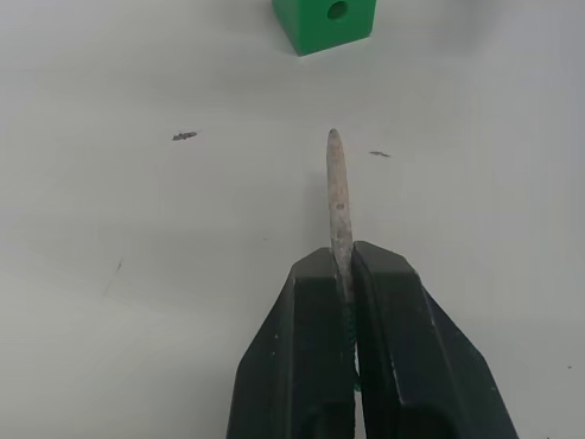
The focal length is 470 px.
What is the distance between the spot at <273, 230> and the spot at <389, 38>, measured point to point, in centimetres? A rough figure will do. roughly 9 centimetres
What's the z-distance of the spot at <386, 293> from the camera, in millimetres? 72 millimetres.
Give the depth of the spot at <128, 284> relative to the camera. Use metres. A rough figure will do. 0.12 metres.
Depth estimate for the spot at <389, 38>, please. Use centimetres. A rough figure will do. Roughly 17 centimetres.
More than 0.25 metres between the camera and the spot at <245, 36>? Nope.
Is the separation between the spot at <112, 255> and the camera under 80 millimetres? Nope.
